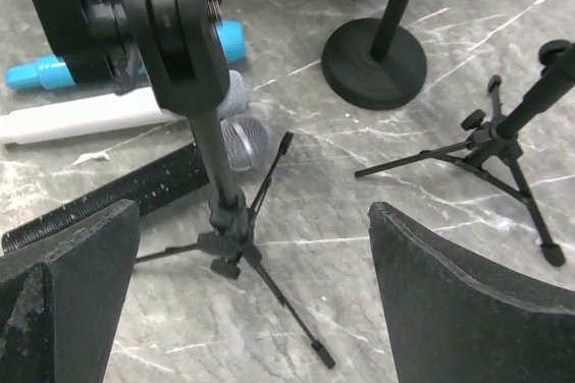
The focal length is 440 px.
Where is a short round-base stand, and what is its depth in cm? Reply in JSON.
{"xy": [376, 83], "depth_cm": 44.3}
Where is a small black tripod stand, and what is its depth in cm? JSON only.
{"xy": [571, 61], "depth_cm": 26.9}
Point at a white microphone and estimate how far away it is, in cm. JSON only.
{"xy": [103, 113], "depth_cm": 40.2}
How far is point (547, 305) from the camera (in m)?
0.063
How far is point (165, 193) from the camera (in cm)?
37.5
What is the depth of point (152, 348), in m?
0.348
